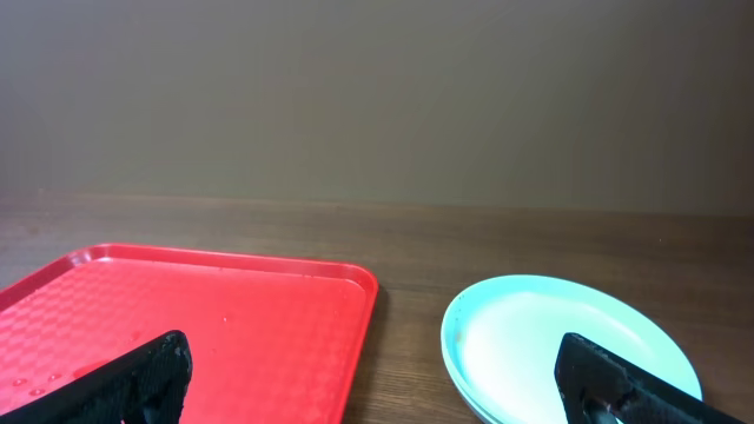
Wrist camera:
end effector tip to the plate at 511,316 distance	13 inches
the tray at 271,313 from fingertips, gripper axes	Left by 4 inches, then down by 7 inches, then forward by 9 inches
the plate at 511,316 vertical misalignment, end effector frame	Down by 7 inches
